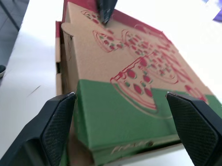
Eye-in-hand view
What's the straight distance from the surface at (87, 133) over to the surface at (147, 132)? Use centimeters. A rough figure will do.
4 cm.

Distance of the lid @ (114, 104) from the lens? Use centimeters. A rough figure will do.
10 cm.

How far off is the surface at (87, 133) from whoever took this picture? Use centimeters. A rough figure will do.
7 cm.

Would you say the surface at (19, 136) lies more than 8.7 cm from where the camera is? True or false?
False.

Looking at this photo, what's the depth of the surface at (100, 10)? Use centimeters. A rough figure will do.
17 cm.

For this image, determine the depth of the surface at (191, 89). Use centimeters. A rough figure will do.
17 cm.

